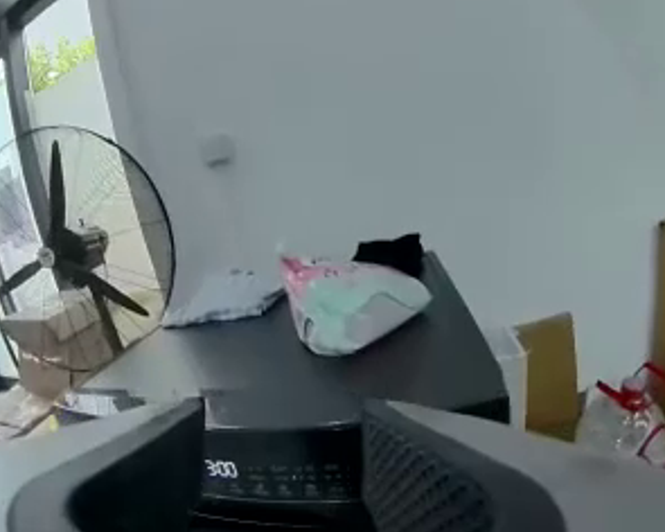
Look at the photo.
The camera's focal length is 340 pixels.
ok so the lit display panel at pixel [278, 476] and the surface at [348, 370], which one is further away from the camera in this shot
the surface at [348, 370]
